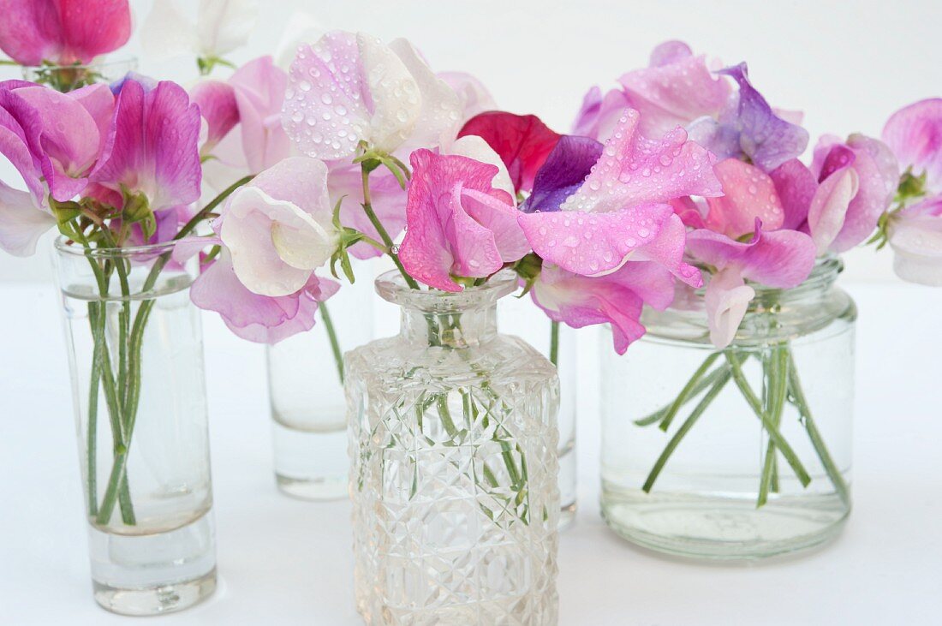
the white sweet pea flower at 365,97 → the sweet pea flower at 627,205 length: 3.0 inches
the glass vase at 140,426 → the spot at pixel 323,438 length: 4.9 inches
the spot at pixel 805,200 → the faceted glass bottle at 453,465 length: 5.2 inches
the spot at pixel 621,396 → the spot at pixel 896,533 length: 4.0 inches
